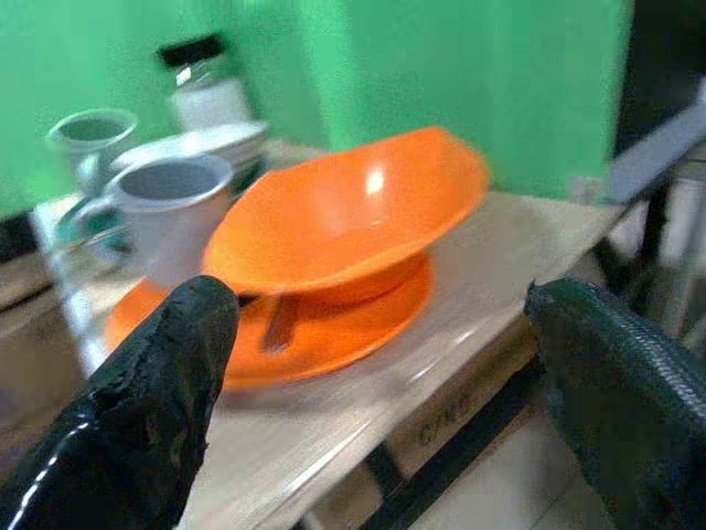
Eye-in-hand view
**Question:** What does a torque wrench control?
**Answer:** How tightly a bolt is turned

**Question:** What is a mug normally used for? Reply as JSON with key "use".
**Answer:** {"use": "holding drinks"}

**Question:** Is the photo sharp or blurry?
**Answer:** Somewhat blurry

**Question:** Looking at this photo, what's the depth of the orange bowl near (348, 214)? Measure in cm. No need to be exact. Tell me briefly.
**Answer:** About 35 cm from the camera.

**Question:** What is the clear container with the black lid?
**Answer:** It is a jar with something white inside.

